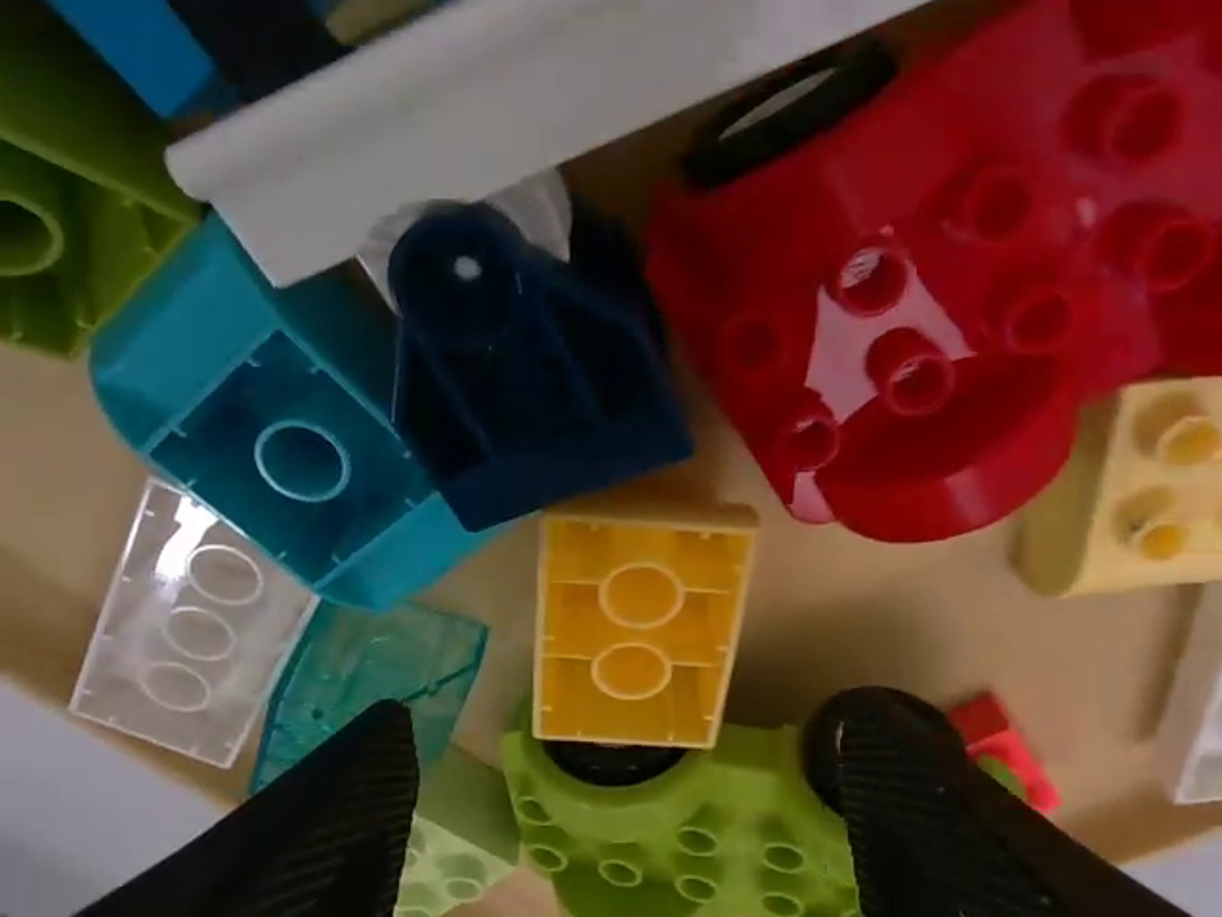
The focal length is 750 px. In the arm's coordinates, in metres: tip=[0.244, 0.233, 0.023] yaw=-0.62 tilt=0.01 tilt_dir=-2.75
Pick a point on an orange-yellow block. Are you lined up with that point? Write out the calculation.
Orange-yellow block: pixel (640, 627)
Where the gripper would land: (631, 606)
Gap right in the image ≈ 0.002 m
Gap up in the image ≈ -0.004 m
Image right, in the arm's axes = (cos(yaw), sin(yaw)) = (cos(-0.62), sin(-0.62)) = (0.814, -0.581)
Image up, in the arm's axes = (-sin(yaw), cos(yaw)) = (0.581, 0.814)
Move = gap right × image right + gap up × image up = 0.002 × (0.814, -0.581) + (-0.004) × (0.581, 0.814) = (-0.001, -0.004) m
Goal = tip + move = (0.244, 0.233) + (-0.001, -0.004) = (0.243, 0.229) m
Length of the move = √((-0.001)² + (-0.004)²) = 0.004 m
Lined up (within 0.02 m)? 0.004 < 0.02, so yes
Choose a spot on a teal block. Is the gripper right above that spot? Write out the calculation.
Teal block: pixel (289, 449)
Where the gripper would land: (631, 606)
Gap right in the image ≈ -0.046 m
Gap up in the image ≈ 0.031 m
Image right, in the arm's axes = (cos(yaw), sin(yaw)) = (cos(-0.62), sin(-0.62)) = (0.814, -0.581)
Image up, in the arm's axes = (-sin(yaw), cos(yaw)) = (0.581, 0.814)
Move = gap right × image right + gap up × image up = -0.046 × (0.814, -0.581) + 0.031 × (0.581, 0.814) = (-0.019, 0.052) m
Goal = tip + move = (0.244, 0.233) + (-0.019, 0.052) = (0.225, 0.285) m
Length of the move = √((-0.019)² + 0.052²) = 0.055 m
Lined up (within 0.02 m)? 0.055 ≥ 0.02, so no
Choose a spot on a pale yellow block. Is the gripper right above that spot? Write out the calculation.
Pale yellow block: pixel (1146, 488)
Where the gripper would land: (631, 606)
Gap right in the image ≈ 0.077 m
Gap up in the image ≈ 0.022 m
Image right, in the arm's axes = (cos(yaw), sin(yaw)) = (cos(-0.62), sin(-0.62)) = (0.814, -0.581)
Image up, in the arm's axes = (-sin(yaw), cos(yaw)) = (0.581, 0.814)
Move = gap right × image right + gap up × image up = 0.077 × (0.814, -0.581) + 0.022 × (0.581, 0.814) = (0.075, -0.027) m
Goal = tip + move = (0.244, 0.233) + (0.075, -0.027) = (0.319, 0.206) m
Length of the move = √(0.075² + (-0.027)²) = 0.080 m
Lined up (within 0.02 m)? 0.080 ≥ 0.02, so no
